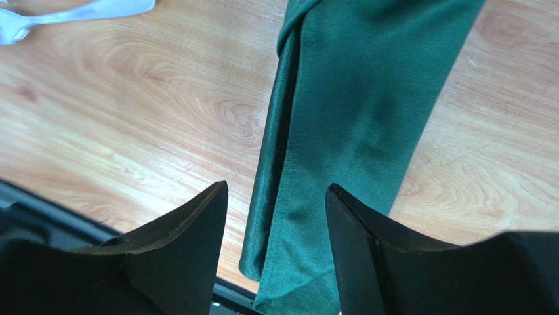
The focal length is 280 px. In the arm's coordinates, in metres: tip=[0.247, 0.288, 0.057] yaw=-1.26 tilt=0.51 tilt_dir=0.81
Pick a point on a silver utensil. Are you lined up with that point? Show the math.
Silver utensil: at (20, 26)
Spot straight below the gripper: (286, 165)
Offset right in the image ≈ -0.194 m
Offset up in the image ≈ 0.079 m
Image right, in the arm's axes = (cos(yaw), sin(yaw)) = (cos(-1.26), sin(-1.26)) = (0.306, -0.952)
Image up, in the arm's axes = (-sin(yaw), cos(yaw)) = (0.952, 0.306)
Move = offset right · image right + offset up · image up = -0.194 · (0.306, -0.952) + 0.079 · (0.952, 0.306) = (0.016, 0.209) m
Target = tip + move = (0.247, 0.288) + (0.016, 0.209) = (0.263, 0.497) m
Length of the move = √(0.016² + 0.209²) = 0.210 m
Lined up (within 0.02 m)? 0.210 ≥ 0.02, so no
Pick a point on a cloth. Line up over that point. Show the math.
Cloth: at (367, 50)
Spot straight below the gripper: (286, 165)
Offset right in the image ≈ 0.040 m
Offset up in the image ≈ 0.066 m
Image right, in the arm's axes = (cos(yaw), sin(yaw)) = (cos(-1.26), sin(-1.26)) = (0.306, -0.952)
Image up, in the arm's axes = (-sin(yaw), cos(yaw)) = (0.952, 0.306)
Move = offset right · image right + offset up · image up = 0.040 · (0.306, -0.952) + 0.066 · (0.952, 0.306) = (0.075, -0.018) m
Target = tip + move = (0.247, 0.288) + (0.075, -0.018) = (0.322, 0.270) m
Length of the move = √(0.075² + (-0.018)²) = 0.077 m
Lined up before moving (within 0.02 m)? 0.077 ≥ 0.02, so no
